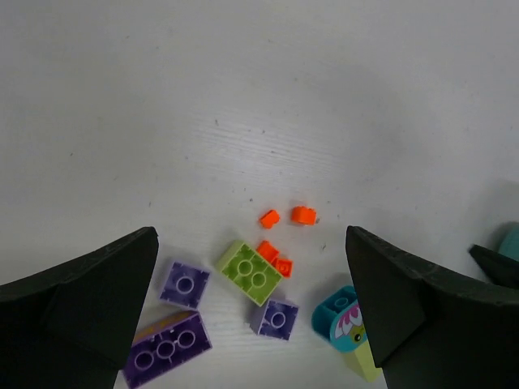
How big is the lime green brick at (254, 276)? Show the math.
Real size: about 5.1 cm
Edge pixels: (226, 251), (272, 292)
Size in the image = sqrt((272 - 226)^2 + (292 - 251)^2) = 62 px
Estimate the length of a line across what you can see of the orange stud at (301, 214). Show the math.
Real size: about 2.1 cm
Edge pixels: (292, 213), (315, 217)
Size in the image = sqrt((315 - 292)^2 + (217 - 213)^2) = 23 px
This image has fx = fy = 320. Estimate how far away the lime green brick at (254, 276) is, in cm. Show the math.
Distance from the camera = focal length * real size / size in the image = 320 * 5.1 / 62 = 26.3 cm
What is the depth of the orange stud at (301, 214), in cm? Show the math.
Distance from the camera = focal length * real size / size in the image = 320 * 2.1 / 23 = 29.2 cm
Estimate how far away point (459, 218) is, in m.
0.383
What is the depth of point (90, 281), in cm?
9.4
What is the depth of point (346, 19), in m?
0.324
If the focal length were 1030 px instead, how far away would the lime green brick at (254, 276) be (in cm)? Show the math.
Distance from the camera = focal length * real size / size in the image = 1030 * 5.1 / 62 = 84.7 cm
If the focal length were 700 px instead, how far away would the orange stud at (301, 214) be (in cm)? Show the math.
Distance from the camera = focal length * real size / size in the image = 700 * 2.1 / 23 = 63.9 cm
